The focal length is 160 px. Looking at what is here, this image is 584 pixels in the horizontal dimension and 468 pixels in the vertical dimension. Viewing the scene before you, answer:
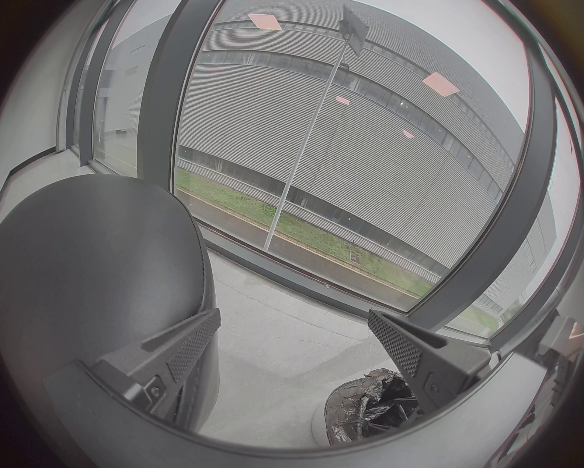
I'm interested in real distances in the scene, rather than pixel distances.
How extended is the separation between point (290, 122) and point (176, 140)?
18.92 inches

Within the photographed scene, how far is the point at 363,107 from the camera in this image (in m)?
0.352

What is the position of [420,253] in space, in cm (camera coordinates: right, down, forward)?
(51.3, 7.5, 52.5)

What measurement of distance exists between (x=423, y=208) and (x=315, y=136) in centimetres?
43.4

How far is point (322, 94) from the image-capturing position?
1.173 ft

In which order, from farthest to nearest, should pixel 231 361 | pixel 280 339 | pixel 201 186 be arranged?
pixel 201 186, pixel 280 339, pixel 231 361

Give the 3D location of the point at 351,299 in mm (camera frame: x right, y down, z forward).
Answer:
(265, 290, 658)

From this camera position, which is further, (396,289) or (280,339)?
(396,289)

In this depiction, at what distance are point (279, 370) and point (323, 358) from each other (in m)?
0.166

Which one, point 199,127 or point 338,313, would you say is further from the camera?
point 338,313

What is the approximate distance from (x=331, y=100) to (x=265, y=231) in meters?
0.508

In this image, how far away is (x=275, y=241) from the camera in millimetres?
644

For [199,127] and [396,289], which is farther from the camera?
[396,289]

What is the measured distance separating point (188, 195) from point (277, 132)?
1.582 ft

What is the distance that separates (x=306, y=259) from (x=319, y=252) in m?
0.068

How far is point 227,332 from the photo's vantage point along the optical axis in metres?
0.426

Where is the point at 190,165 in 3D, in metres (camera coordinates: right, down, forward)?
(-0.416, -0.281, 0.550)

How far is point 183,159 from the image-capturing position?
540 mm

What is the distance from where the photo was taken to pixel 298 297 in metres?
0.635

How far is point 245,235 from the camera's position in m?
0.663

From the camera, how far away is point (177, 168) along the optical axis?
0.569 metres

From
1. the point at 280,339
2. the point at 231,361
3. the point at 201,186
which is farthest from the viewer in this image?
the point at 201,186

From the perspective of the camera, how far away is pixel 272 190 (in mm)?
539
